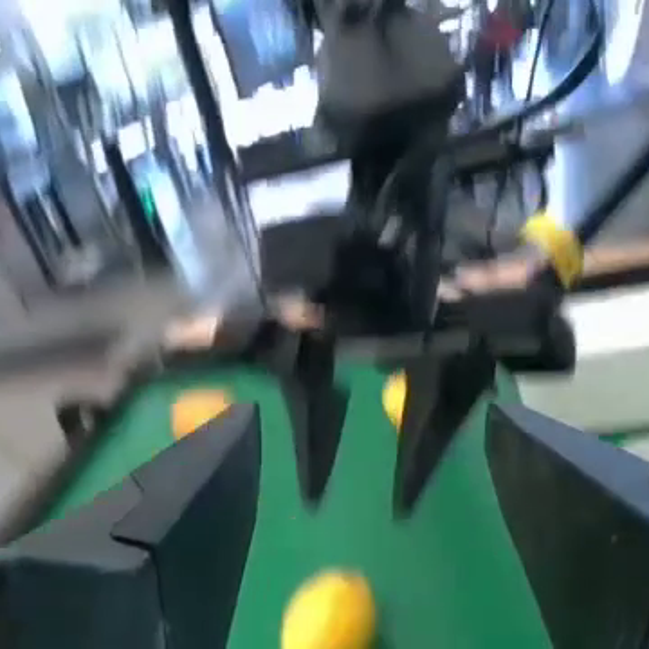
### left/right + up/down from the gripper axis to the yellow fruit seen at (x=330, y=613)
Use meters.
left 0.010 m, down 0.221 m

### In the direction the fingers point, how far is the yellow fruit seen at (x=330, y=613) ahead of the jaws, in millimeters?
171 mm

